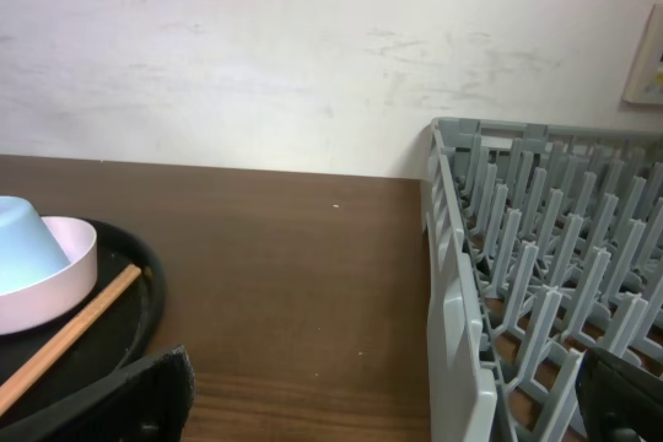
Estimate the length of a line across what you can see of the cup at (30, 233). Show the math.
Physical size ≈ 6.3 cm
Endpoints: (30, 204), (30, 285)
Size in pixels = 285 - 204 = 81 px
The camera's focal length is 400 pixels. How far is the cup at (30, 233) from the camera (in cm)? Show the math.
Distance from the camera = focal length · physical size / size in pixels = 400 · 6.3 / 81 = 31.1 cm
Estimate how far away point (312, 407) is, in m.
0.274
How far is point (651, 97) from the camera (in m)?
0.554
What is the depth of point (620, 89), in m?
0.557
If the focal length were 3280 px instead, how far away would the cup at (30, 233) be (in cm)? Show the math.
Distance from the camera = focal length · physical size / size in pixels = 3280 · 6.3 / 81 = 255.1 cm
